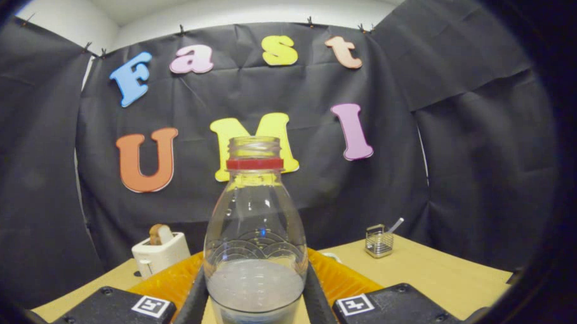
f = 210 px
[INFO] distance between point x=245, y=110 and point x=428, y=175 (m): 1.03
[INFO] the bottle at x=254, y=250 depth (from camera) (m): 0.09
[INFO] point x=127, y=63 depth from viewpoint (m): 0.78
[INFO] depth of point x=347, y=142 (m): 0.90
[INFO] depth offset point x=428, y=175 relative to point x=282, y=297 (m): 0.87
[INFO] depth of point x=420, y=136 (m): 1.00
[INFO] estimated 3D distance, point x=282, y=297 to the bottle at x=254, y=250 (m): 0.04
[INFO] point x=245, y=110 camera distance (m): 0.86
